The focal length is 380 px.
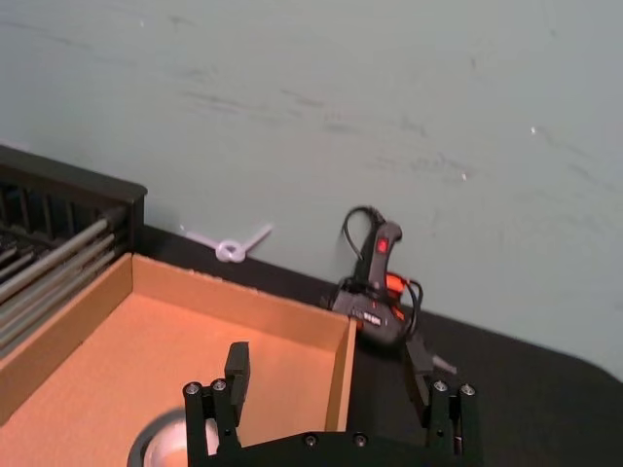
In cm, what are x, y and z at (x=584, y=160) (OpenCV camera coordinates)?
(21.5, -6.3, 30.1)

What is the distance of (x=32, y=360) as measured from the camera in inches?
9.19

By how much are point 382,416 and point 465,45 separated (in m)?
0.284

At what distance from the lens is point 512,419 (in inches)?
12.03

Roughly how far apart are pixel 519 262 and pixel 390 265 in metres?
0.117

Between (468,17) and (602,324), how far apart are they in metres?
0.305

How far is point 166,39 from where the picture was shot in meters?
0.336

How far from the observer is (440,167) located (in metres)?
0.329

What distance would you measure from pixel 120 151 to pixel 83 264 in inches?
6.71

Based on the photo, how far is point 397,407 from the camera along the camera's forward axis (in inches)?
11.55

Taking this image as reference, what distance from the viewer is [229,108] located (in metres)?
0.350

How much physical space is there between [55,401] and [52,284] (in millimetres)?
74

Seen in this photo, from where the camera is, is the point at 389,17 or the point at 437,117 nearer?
the point at 389,17

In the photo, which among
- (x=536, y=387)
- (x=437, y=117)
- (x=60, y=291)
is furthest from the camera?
(x=536, y=387)

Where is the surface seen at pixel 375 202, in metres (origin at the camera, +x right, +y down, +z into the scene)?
(0.057, -0.034, 0.357)

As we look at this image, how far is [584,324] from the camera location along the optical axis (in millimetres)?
367

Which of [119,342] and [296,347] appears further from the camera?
[296,347]

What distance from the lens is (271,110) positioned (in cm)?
34.1

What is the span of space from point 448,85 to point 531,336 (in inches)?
10.40

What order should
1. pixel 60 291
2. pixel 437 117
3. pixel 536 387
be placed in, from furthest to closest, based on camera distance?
pixel 536 387 > pixel 437 117 > pixel 60 291

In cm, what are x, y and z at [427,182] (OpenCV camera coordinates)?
(10.0, -5.0, 33.7)

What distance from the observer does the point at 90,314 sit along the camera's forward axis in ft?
0.926

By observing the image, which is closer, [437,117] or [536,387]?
[437,117]
